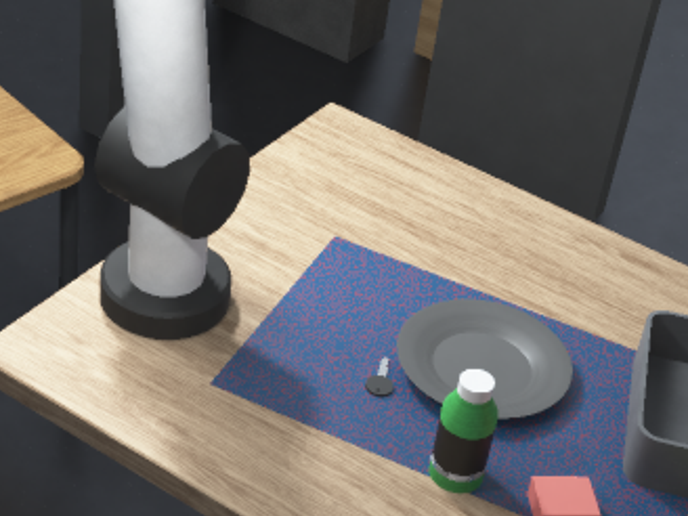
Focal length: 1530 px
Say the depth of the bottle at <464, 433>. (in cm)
I'd estimate 132cm.
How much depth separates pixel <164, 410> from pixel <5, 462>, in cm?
97cm farther.
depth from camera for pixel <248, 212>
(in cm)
About 165cm from the camera.
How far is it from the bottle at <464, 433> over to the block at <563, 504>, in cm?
11cm or so.
